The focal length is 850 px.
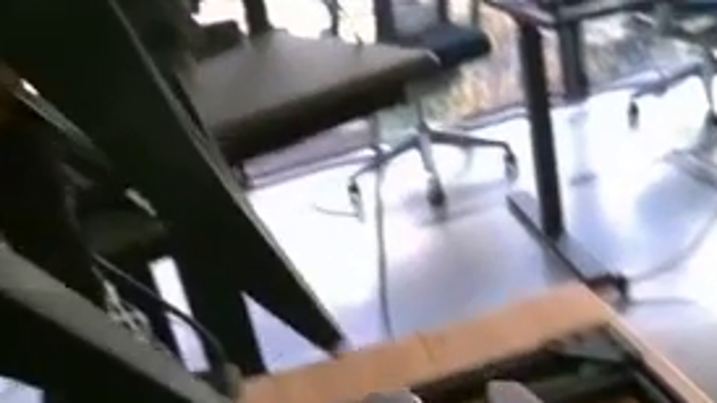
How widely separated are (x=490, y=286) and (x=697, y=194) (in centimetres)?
93.2

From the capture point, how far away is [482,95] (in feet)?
12.510

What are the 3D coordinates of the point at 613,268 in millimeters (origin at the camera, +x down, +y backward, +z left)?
(222, -2779, -840)

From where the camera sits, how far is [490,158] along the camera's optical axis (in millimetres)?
3884

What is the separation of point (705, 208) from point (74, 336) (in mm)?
3172

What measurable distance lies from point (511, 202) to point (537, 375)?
279.2 centimetres

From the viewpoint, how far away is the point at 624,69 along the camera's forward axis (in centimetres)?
421.6

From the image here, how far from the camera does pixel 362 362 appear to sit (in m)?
0.769

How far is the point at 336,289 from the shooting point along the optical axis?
301.9cm

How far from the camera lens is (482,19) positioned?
358.3 centimetres

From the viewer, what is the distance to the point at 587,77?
4236mm

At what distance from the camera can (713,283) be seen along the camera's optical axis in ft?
8.406

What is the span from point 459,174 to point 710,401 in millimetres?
3198

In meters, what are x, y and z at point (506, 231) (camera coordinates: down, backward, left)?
(0.118, -3.191, -0.556)

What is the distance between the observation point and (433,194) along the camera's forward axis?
12.046 ft

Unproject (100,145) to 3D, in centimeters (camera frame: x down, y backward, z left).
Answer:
(-0.9, -14.6, 4.3)
